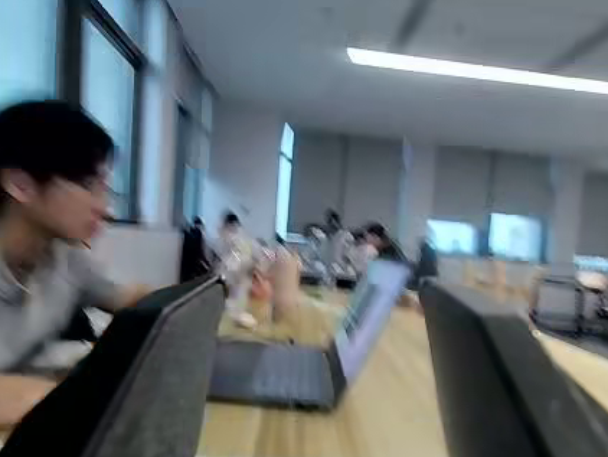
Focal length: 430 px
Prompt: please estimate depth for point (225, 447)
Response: 41.1 cm.

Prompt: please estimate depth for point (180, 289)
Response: 8.6 cm.

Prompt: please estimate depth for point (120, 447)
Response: 5.6 cm.

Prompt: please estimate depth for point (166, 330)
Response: 7.1 cm.

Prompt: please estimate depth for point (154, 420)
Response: 6.5 cm.

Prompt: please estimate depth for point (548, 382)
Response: 6.6 cm.

